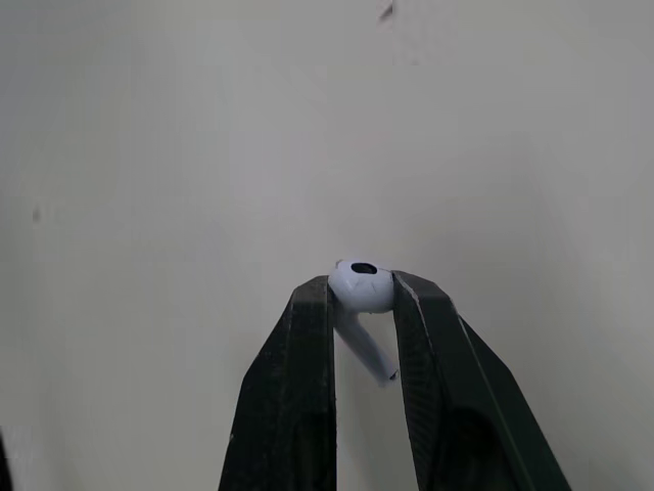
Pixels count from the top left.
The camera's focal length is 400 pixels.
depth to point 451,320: 72 mm.
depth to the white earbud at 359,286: 90 mm.
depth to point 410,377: 78 mm.
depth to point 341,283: 90 mm.
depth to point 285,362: 66 mm.
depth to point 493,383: 63 mm.
